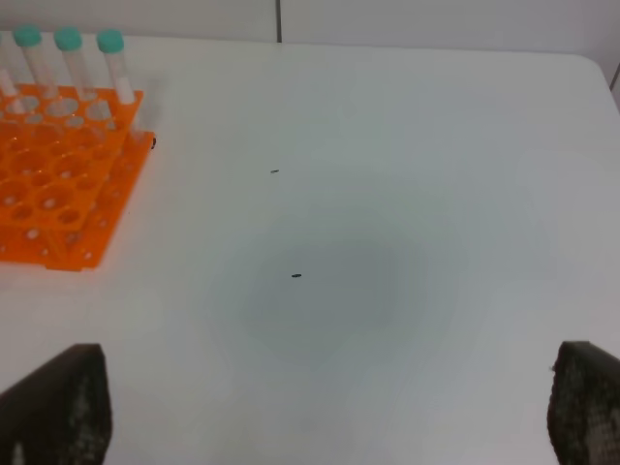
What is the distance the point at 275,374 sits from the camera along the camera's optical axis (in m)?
0.419

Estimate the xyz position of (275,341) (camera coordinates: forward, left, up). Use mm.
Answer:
(436, 27, -80)

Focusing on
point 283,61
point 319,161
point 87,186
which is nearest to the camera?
point 87,186

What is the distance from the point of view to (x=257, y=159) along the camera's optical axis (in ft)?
1.864

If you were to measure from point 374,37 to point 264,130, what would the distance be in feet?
0.665

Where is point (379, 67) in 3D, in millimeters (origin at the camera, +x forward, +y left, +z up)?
(673, -76, 189)

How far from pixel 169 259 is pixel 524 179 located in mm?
330

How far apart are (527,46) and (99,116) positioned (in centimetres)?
48.6

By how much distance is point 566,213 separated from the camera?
0.524 m

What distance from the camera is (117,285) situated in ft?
1.538

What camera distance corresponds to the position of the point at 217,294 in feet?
1.518

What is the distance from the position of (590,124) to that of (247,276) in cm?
38.9

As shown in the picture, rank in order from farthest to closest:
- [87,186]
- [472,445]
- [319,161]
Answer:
1. [319,161]
2. [87,186]
3. [472,445]

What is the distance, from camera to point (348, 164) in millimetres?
564

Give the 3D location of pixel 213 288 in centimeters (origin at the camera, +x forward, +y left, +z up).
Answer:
(46.8, 7.8, -4.4)

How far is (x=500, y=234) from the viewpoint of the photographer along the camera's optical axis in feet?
1.664

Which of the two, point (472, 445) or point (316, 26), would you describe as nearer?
point (472, 445)

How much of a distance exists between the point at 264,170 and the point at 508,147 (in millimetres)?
239

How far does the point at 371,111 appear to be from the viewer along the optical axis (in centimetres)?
61.8

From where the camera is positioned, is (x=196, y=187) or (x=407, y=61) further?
(x=407, y=61)

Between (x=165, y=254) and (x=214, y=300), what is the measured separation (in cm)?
6.5

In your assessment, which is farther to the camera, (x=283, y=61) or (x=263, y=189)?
(x=283, y=61)

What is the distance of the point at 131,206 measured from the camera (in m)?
0.524
